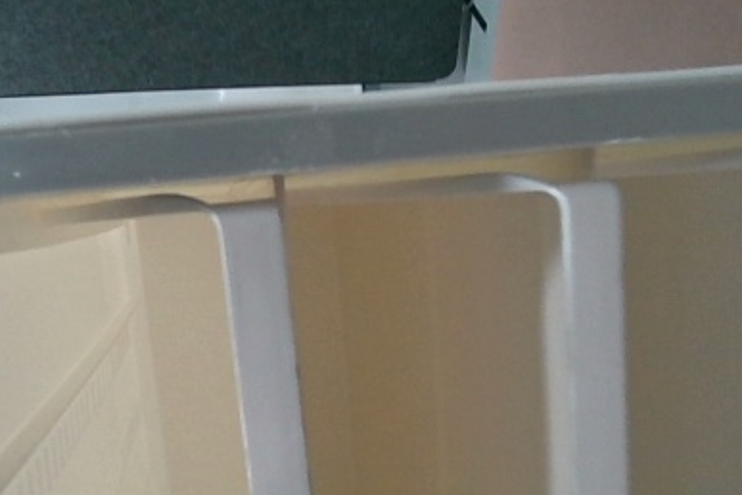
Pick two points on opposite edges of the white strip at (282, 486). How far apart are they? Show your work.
True size ~ 1.1 cm
Opposite edges: (250, 490), (309, 483)
Apparent size = sqrt((309 - 250)**2 + (490 - 483)**2) = 59 px
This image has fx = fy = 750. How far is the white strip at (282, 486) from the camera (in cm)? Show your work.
Depth = focal length * true size / apparent size = 750 * 1.1 / 59 = 14.0 cm
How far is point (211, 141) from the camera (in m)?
0.127
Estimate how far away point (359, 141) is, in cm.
13.0
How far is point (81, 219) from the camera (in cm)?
15.8
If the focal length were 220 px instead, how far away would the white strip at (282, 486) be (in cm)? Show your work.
Depth = focal length * true size / apparent size = 220 * 1.1 / 59 = 4.1 cm
